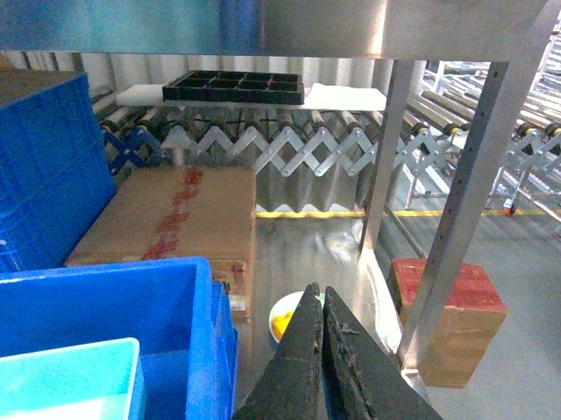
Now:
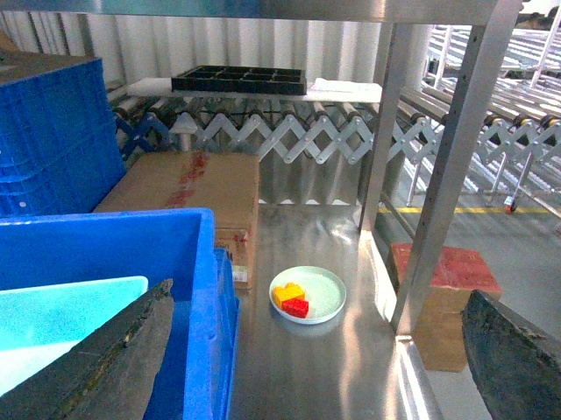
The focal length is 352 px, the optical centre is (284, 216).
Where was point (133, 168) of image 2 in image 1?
[123, 188]
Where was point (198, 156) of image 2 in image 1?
[192, 172]
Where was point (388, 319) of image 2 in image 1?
[393, 350]
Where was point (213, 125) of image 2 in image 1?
[207, 138]
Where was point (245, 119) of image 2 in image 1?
[241, 129]
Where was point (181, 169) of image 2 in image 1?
[173, 188]
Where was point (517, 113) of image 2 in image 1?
[521, 121]
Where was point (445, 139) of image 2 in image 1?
[460, 176]
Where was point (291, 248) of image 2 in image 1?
[289, 269]
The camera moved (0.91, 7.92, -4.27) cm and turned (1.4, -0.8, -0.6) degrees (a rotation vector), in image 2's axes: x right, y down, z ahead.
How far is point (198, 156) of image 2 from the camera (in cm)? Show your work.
In image 1: (192, 172)
Lens distortion: small
Corrected for the turn = (192, 172) rotated by (-1.4, 0.8, 0.6) degrees = (198, 180)
Parallax in y = 180 - 156 = 24 px
Pixels from centre = 180 - 216 = -36 px
Depth = (focal length · move down - pixels from centre · move ahead) / parallax = (352 · 7.92 - (-36) · (-4.27)) / 24 = (2787.84 - 153.72) / 24 = 2634.12 / 24 = 109.8 cm
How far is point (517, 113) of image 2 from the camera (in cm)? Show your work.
In image 1: (521, 121)
Lens distortion: small
Corrected for the turn = (521, 121) rotated by (-1.4, 0.8, 0.6) degrees = (528, 132)
Parallax in y = 132 - 113 = 19 px
Pixels from centre = 132 - 216 = -84 px
Depth = (focal length · move down - pixels from centre · move ahead) / parallax = (352 · 7.92 - (-84) · (-4.27)) / 19 = (2787.84 - 358.68) / 19 = 2429.16 / 19 = 127.9 cm
